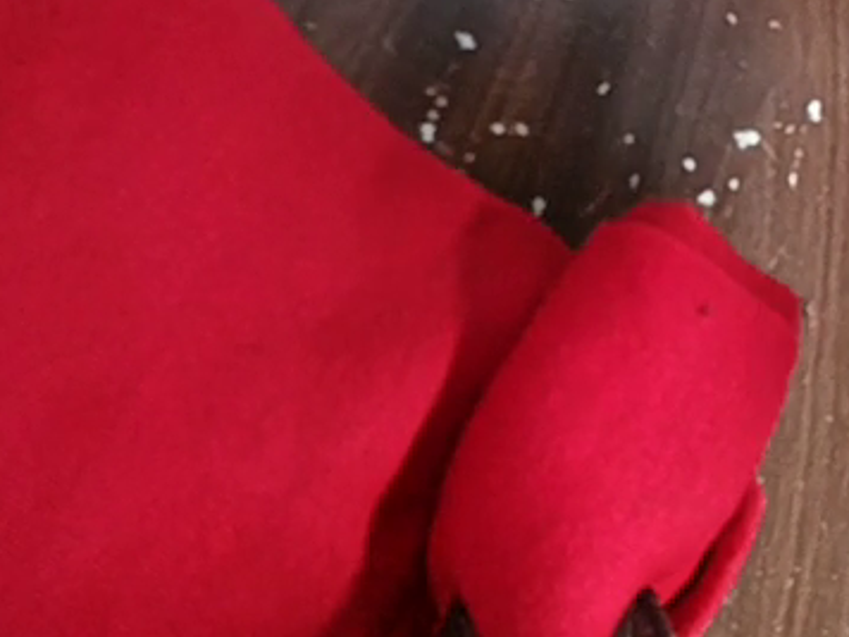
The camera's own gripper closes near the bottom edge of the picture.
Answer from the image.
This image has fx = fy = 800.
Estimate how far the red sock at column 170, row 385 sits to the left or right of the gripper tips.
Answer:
About 4.1 cm to the left.
